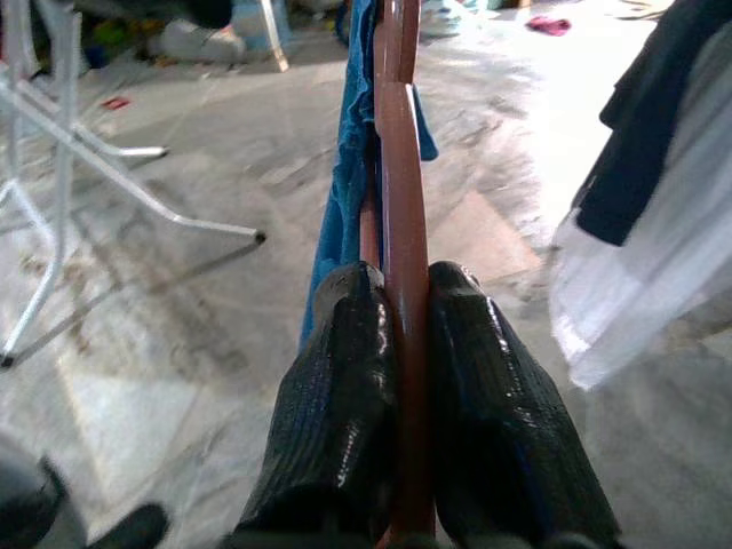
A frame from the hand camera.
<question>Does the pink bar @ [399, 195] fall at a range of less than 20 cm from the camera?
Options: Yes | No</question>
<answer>Yes</answer>
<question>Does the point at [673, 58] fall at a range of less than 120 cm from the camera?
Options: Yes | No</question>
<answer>Yes</answer>
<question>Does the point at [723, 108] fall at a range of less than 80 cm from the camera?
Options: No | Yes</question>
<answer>Yes</answer>
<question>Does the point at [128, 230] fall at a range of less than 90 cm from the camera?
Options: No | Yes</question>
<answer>No</answer>
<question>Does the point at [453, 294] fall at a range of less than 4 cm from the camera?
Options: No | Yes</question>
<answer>No</answer>
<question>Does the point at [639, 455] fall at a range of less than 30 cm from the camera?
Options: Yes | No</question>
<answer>No</answer>
